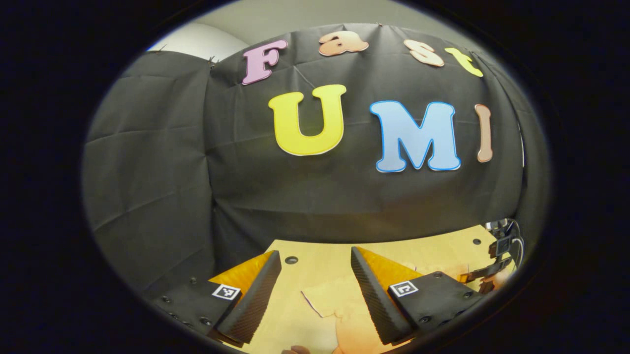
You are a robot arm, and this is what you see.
the counter seen at (433, 246) z-depth (m): 0.50
measured depth of the spot at (197, 151) (m): 0.71
the spot at (362, 228) z distance from camera (m): 0.66
the spot at (392, 81) camera range (m): 0.51
the spot at (239, 279) depth from viewpoint (m): 0.08
distance camera to the spot at (183, 204) (m): 0.59
